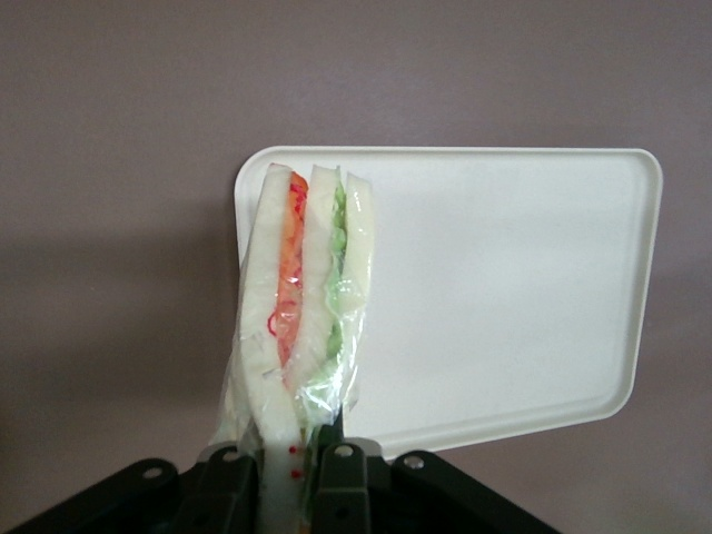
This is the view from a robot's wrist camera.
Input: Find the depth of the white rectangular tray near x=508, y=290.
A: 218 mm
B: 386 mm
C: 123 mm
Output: B
